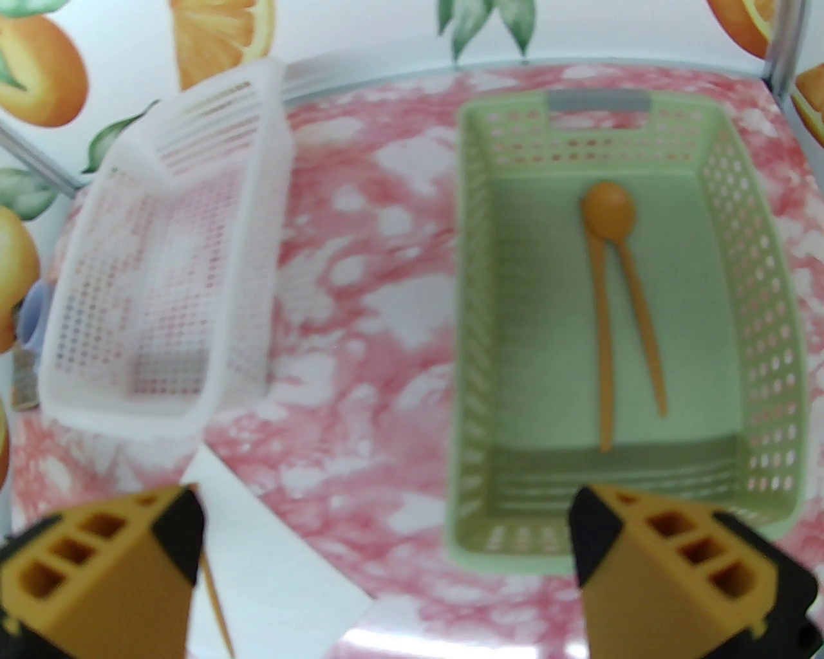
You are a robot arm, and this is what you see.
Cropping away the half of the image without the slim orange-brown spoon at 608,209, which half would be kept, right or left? right
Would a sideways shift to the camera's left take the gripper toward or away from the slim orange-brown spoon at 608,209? away from
